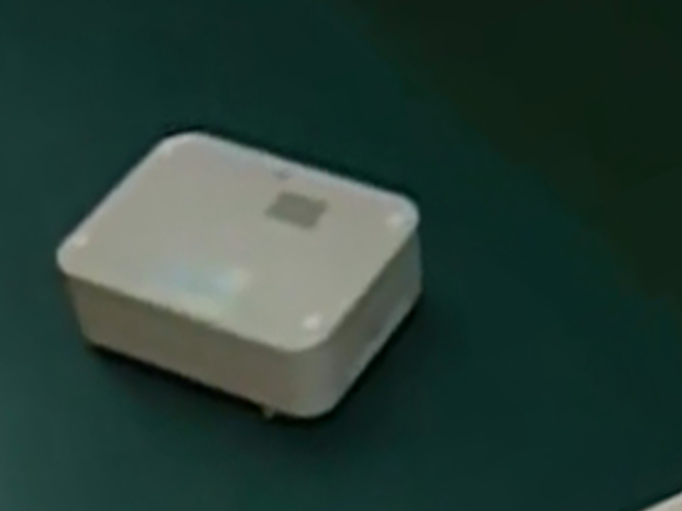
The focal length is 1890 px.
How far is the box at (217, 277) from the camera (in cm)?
78.7
